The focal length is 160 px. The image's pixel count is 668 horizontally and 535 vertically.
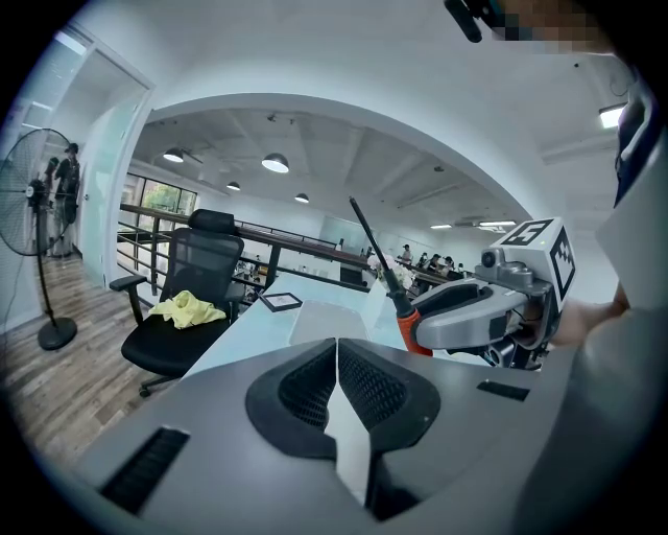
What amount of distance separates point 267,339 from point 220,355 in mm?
136

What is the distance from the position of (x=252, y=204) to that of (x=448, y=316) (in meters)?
6.550

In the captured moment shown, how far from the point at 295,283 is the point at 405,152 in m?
4.045

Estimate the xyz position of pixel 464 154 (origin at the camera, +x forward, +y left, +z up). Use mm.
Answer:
(1048, -1219, 1056)

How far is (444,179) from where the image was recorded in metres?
3.458

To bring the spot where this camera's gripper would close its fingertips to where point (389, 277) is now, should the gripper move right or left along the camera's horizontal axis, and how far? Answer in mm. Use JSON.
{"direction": "right", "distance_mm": 37}

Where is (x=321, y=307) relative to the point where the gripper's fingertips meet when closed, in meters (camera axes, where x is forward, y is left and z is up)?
(0.397, 0.055, -0.086)

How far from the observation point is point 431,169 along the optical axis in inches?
130.72

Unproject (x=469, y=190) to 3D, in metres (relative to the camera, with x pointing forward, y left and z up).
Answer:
(3.316, -3.657, 2.060)

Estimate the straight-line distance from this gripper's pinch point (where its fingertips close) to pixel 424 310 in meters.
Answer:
0.093

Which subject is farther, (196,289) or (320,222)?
(320,222)

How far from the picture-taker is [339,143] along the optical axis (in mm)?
3474

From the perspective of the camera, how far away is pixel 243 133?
3.135m

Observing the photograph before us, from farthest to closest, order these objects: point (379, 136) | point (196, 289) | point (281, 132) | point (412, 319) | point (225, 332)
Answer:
point (281, 132) → point (379, 136) → point (196, 289) → point (225, 332) → point (412, 319)

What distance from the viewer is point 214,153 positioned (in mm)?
3741

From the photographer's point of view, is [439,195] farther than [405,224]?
No

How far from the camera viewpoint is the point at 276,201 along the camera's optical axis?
5.361 m

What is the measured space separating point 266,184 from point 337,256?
562.8 cm

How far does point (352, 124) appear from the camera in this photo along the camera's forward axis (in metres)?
2.709

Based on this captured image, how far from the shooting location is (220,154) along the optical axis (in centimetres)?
400.3

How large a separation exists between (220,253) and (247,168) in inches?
232.60

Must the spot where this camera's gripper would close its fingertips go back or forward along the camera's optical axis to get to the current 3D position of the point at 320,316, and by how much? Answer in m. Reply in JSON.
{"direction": "forward", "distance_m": 0.342}

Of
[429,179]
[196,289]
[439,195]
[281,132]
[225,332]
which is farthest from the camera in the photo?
[439,195]

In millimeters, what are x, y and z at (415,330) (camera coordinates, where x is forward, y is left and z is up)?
(112, -63, -52)

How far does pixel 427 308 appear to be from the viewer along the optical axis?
150 mm

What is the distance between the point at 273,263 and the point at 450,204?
5803 millimetres

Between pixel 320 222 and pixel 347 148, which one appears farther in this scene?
pixel 320 222
